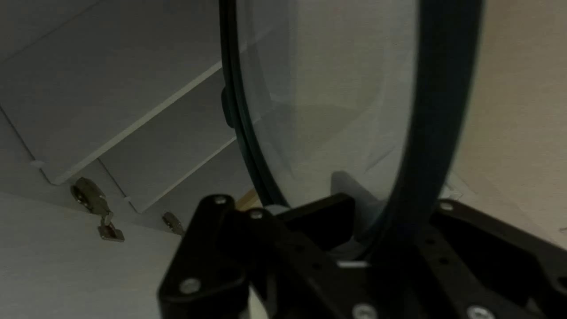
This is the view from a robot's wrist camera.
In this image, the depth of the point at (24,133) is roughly 456 millimeters.
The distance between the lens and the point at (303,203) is 179 millimeters.
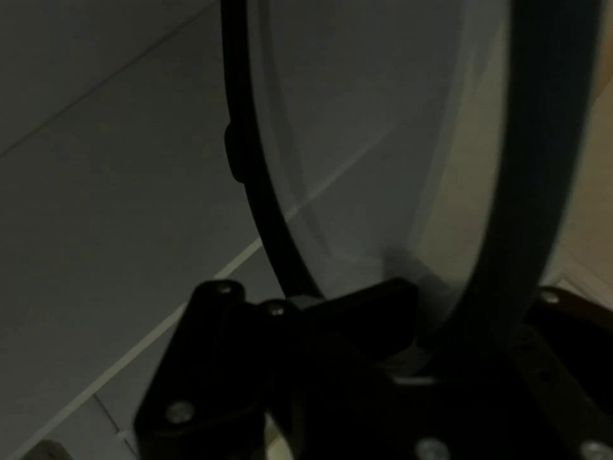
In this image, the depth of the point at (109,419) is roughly 529 millimeters.
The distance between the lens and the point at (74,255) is 373 millimeters.
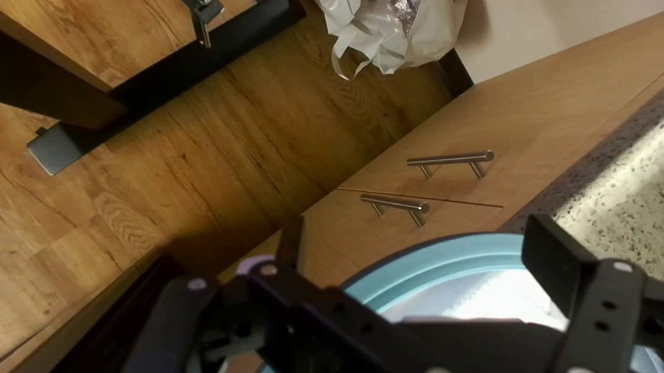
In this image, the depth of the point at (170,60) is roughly 943 millimeters.
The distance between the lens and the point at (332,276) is 492 millimeters.
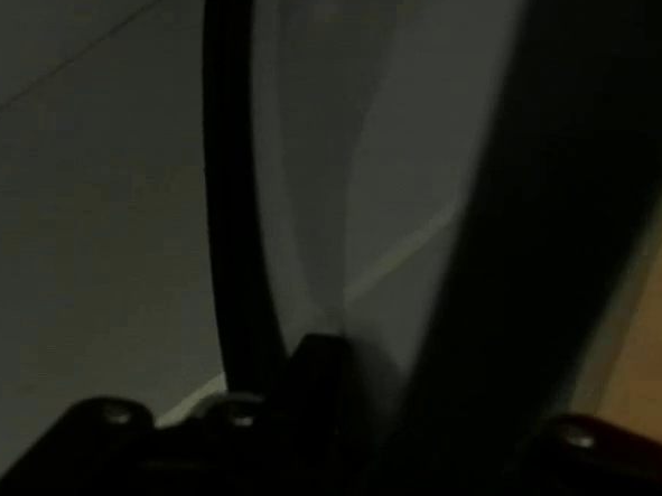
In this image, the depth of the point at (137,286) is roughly 372 millimeters.
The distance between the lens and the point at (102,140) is 421 millimeters.
